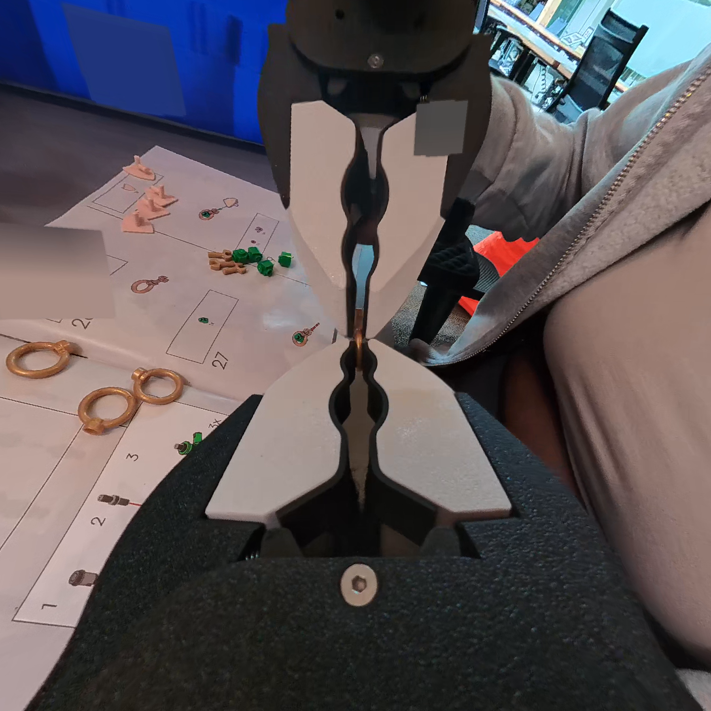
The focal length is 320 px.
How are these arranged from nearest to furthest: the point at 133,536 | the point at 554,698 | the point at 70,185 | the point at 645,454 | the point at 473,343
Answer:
the point at 554,698
the point at 133,536
the point at 645,454
the point at 70,185
the point at 473,343

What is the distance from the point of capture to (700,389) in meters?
0.159

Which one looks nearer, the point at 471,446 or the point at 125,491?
the point at 471,446

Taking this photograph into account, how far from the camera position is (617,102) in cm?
25.2

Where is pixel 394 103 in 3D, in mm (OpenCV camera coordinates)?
(16, -106, 138)

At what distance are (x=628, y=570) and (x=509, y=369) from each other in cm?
16.2

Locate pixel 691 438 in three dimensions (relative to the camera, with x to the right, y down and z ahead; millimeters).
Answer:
(167, 41, 155)

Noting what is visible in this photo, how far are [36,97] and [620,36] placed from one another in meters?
2.887

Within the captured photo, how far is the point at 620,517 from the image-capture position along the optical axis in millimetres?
174

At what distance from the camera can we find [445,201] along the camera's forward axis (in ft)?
0.410

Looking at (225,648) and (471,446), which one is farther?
(471,446)

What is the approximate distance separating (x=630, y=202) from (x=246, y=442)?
0.885ft

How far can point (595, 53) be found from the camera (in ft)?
6.761

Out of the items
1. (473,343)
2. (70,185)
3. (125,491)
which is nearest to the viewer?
(125,491)

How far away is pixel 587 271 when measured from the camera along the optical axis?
227 mm

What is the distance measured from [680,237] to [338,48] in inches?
8.95

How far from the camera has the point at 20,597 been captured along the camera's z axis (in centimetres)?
9.9

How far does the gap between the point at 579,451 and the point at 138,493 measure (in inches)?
9.66

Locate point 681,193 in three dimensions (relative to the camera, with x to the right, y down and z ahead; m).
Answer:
(0.195, -0.097, 0.191)

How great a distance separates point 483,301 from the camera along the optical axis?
0.329 meters

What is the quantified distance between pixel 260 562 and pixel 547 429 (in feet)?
0.807

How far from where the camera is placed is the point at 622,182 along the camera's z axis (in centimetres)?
19.6

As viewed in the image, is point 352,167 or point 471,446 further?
point 352,167
